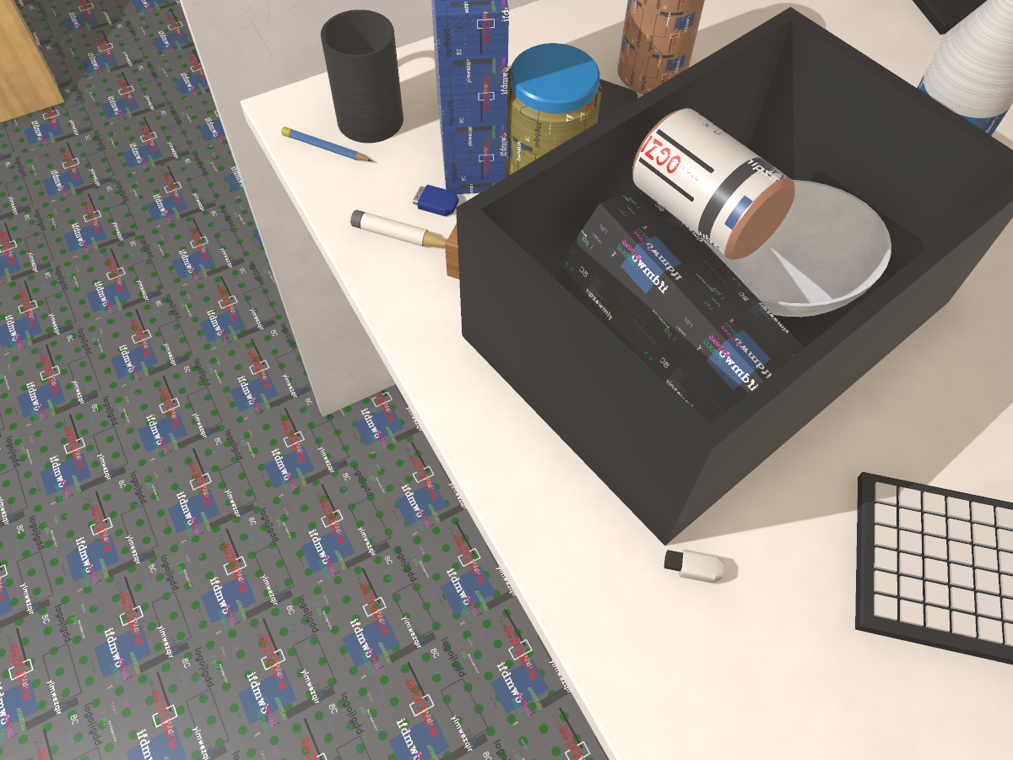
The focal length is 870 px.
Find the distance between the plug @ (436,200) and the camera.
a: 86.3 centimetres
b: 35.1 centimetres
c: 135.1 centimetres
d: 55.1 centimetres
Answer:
a
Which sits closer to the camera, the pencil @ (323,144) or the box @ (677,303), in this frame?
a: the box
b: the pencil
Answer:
a
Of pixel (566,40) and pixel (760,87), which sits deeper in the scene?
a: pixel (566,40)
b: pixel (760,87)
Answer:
a
